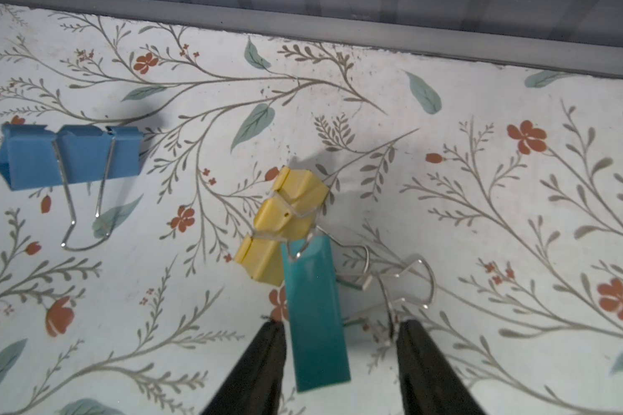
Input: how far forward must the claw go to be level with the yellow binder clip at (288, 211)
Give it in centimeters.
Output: 4.2 centimeters
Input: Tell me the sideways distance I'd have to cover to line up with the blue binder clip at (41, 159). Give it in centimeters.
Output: 13.0 centimeters to the left
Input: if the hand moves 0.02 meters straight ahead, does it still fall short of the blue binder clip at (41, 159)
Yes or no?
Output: Yes
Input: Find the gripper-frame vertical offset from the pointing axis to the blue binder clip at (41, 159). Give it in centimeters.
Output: 3.8 centimeters up
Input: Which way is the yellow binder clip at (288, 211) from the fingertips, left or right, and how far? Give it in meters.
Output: 0.021 meters to the left
